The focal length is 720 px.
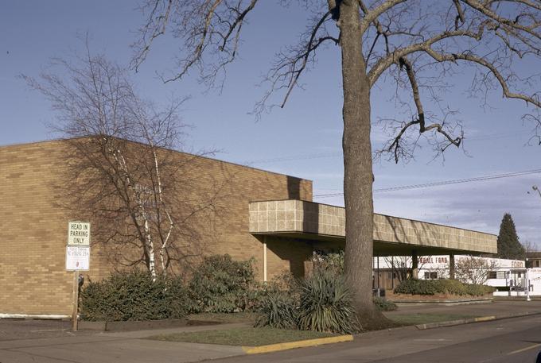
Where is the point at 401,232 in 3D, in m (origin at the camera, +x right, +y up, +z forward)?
(7.40, -2.88, 40.59)

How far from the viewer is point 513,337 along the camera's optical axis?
20.3m

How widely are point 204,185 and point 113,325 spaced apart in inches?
387

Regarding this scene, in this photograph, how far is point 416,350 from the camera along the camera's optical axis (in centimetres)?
1664

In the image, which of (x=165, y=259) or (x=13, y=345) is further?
(x=165, y=259)

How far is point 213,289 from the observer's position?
25859 millimetres

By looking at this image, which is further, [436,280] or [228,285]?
[436,280]

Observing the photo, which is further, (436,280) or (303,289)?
(436,280)

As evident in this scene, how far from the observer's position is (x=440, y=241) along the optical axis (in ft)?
151

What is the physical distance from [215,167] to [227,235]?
2.92 meters

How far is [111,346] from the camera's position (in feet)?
53.5

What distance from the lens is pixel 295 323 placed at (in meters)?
20.3

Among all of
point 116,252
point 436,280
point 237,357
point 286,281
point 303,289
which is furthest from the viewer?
point 436,280

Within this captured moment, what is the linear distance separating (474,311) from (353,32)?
55.9 feet

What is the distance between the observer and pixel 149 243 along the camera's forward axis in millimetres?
24266

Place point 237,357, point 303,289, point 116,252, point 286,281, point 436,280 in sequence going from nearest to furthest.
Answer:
1. point 237,357
2. point 303,289
3. point 116,252
4. point 286,281
5. point 436,280

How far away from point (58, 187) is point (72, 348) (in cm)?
938

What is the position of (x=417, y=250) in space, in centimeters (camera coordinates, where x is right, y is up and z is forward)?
(1014, -478, 4956)

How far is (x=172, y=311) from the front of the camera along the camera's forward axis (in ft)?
74.9

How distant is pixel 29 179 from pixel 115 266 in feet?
15.0

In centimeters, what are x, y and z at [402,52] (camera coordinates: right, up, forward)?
(441, 429, 2388)

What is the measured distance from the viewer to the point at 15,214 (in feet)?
84.5

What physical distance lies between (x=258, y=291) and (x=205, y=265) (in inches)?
88.3
